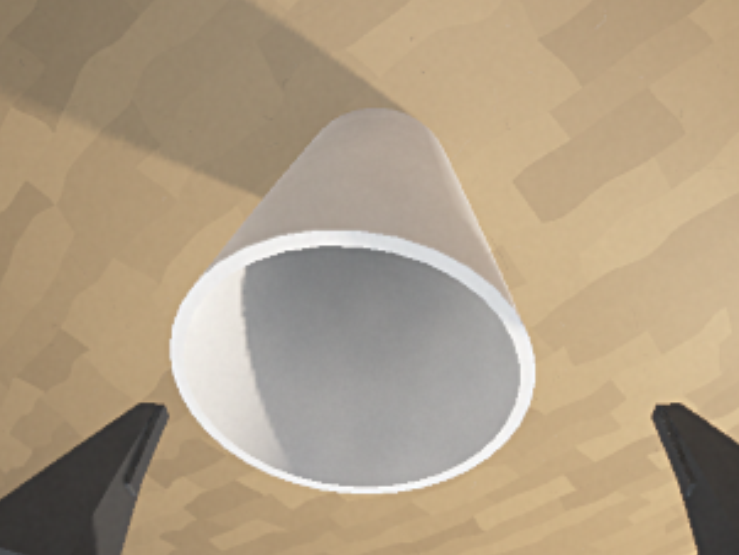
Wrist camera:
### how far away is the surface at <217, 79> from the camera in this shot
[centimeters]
18.3 cm

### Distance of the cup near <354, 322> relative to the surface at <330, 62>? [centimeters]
8.8 cm

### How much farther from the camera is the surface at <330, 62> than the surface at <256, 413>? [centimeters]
4.1 cm

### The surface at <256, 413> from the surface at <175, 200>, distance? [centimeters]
11.1 cm

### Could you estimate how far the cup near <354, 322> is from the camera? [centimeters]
17.7 cm

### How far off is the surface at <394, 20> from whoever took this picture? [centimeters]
16.8 cm

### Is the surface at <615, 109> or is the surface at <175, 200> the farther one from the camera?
the surface at <175, 200>

